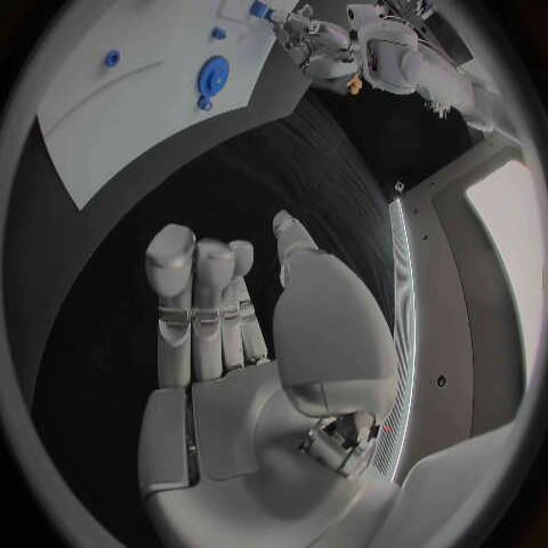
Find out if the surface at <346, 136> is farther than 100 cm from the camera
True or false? True
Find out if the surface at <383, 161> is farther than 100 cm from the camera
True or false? True
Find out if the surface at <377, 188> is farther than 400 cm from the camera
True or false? False
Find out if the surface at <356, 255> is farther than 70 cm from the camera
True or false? True
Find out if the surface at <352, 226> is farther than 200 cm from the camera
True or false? False
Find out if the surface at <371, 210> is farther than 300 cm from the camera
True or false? False
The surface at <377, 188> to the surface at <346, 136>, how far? 99 cm
